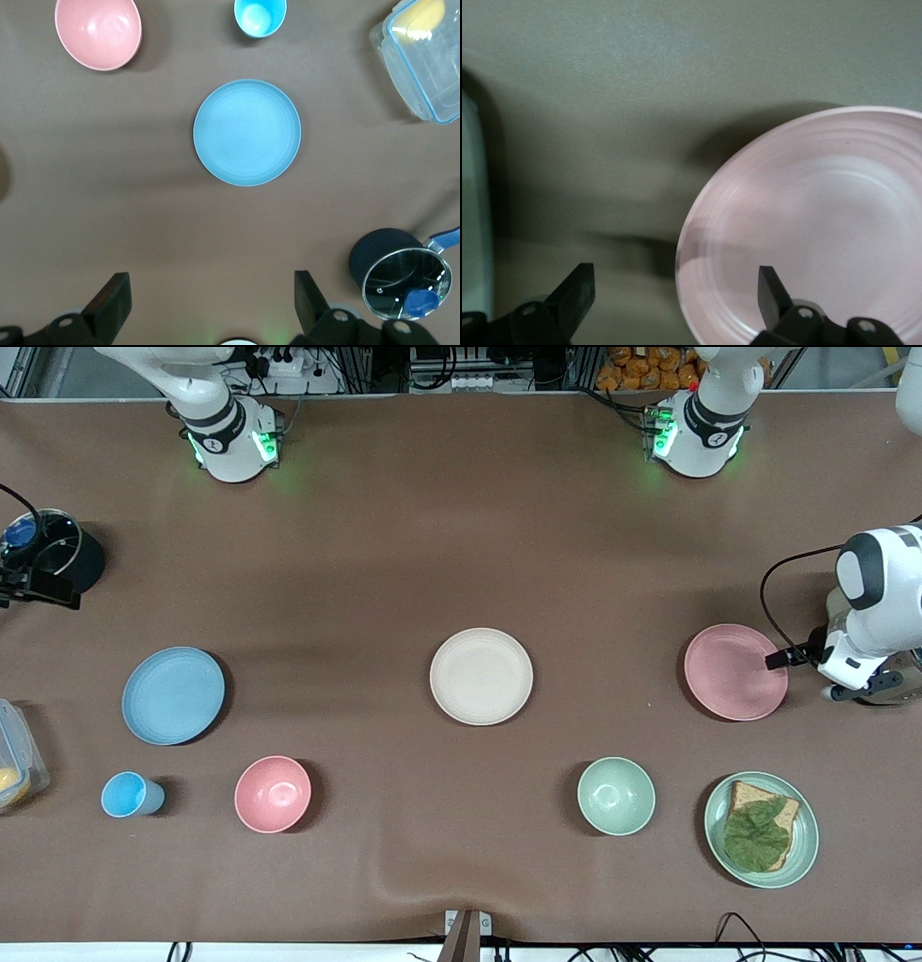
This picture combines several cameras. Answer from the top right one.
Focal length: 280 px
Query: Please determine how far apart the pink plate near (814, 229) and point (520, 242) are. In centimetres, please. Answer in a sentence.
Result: Taking depth into account, the pink plate near (814, 229) and point (520, 242) are 20.0 centimeters apart.
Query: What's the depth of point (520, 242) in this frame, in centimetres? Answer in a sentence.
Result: Point (520, 242) is at a depth of 19.0 centimeters.
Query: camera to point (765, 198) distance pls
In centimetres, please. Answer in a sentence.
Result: From the viewpoint of this photo, point (765, 198) is 17.8 centimeters away.
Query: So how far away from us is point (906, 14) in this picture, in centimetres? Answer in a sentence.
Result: Point (906, 14) appears at a camera distance of 14.9 centimeters.
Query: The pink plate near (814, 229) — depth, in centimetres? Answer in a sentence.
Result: The camera is separated from the pink plate near (814, 229) by 18.3 centimeters.
